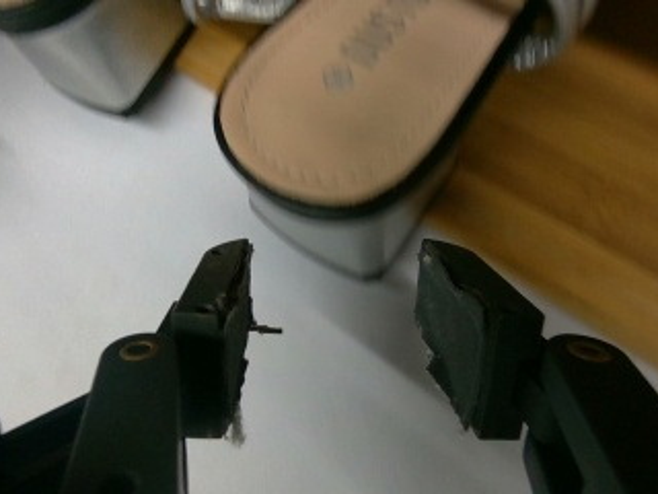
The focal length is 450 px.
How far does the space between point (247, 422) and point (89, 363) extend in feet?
0.21

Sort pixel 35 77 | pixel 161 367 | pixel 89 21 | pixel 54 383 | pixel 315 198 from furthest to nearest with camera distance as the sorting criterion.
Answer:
pixel 35 77, pixel 54 383, pixel 89 21, pixel 315 198, pixel 161 367

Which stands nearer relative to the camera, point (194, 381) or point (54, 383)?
point (194, 381)

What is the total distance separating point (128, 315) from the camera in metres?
0.16

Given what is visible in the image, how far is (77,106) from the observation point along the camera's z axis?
183 millimetres

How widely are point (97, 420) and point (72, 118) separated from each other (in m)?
0.17

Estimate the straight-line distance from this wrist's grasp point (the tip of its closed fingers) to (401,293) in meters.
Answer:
0.04

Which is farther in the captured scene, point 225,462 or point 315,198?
point 225,462

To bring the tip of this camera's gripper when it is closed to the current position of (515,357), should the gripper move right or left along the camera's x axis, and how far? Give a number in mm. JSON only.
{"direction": "right", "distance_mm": 29}

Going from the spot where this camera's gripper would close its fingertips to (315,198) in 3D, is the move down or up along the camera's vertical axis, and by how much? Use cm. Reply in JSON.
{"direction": "up", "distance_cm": 1.8}

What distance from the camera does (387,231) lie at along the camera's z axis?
12.5 cm

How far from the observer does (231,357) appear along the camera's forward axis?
0.07 meters

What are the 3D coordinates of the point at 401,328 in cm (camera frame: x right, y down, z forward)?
(2.3, 2.6, 14.5)

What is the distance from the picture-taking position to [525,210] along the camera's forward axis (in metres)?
0.14

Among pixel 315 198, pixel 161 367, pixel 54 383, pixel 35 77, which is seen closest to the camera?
pixel 161 367

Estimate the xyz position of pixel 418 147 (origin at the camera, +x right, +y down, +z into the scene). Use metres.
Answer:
(0.020, -0.023, 0.104)

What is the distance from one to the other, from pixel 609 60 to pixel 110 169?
0.18 metres

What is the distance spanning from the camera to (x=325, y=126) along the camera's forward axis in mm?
108

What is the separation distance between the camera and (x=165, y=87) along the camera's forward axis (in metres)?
0.18

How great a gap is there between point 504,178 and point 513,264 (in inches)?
1.05

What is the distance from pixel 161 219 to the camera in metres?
0.17

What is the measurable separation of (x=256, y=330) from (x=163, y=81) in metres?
0.11

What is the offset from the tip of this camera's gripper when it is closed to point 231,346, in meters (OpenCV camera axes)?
(-0.017, 0.011, -0.038)

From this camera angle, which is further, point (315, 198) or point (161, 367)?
point (315, 198)

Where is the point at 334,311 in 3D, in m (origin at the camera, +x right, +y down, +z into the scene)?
(0.001, 0.022, 0.150)

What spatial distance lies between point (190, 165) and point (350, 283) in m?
0.08

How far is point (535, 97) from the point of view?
14.7 cm
